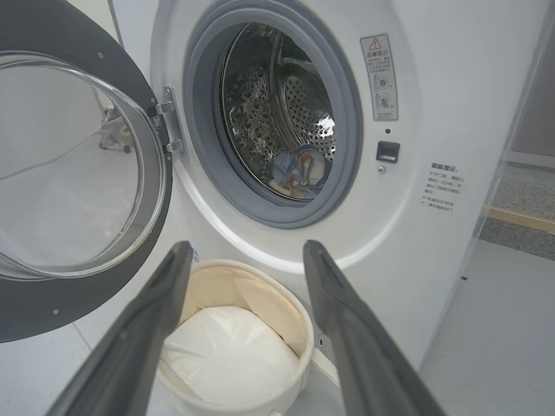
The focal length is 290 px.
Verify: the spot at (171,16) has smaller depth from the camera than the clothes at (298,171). Yes
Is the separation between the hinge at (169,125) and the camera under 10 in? No
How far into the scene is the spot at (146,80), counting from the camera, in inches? It's 19.4 in away.
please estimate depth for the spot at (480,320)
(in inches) About 26.4 in from the camera.
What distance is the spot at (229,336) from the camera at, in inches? 21.9 in, roughly.
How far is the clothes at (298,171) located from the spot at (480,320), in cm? Best guess: 53.0 cm.
